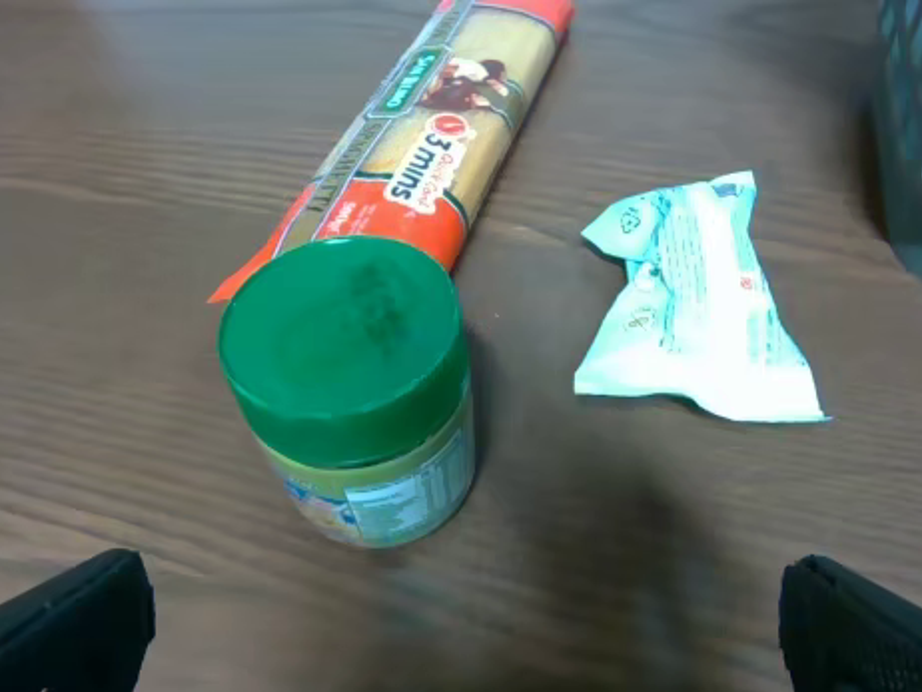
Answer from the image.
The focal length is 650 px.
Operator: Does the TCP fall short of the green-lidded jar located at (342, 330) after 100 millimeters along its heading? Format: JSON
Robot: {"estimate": false}
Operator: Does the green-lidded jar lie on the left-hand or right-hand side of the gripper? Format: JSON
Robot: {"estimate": "left"}
